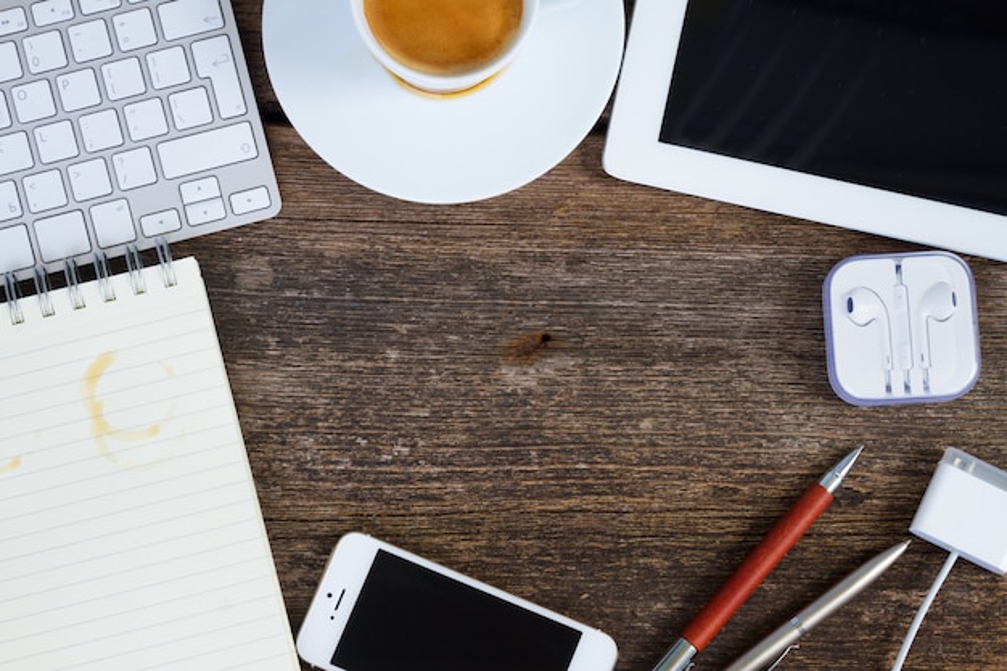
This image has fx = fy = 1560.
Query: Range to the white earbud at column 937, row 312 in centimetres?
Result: 62.4 cm
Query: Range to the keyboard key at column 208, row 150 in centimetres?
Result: 62.2 cm
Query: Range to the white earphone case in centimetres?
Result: 62.4 cm
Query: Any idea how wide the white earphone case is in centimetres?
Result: 6.0 cm
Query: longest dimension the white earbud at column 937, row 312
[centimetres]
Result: 4.2 cm
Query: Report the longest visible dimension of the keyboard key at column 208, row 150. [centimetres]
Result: 3.8 cm
